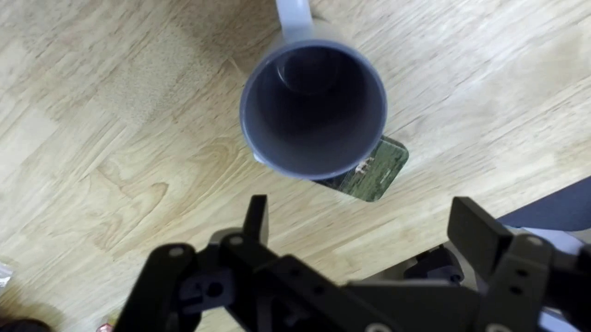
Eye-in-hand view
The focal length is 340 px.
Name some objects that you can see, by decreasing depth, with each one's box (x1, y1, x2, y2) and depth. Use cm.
1. clear plastic wrapper: [0, 262, 13, 295]; 45.7 cm
2. green coaster: [315, 136, 409, 202]; 36.1 cm

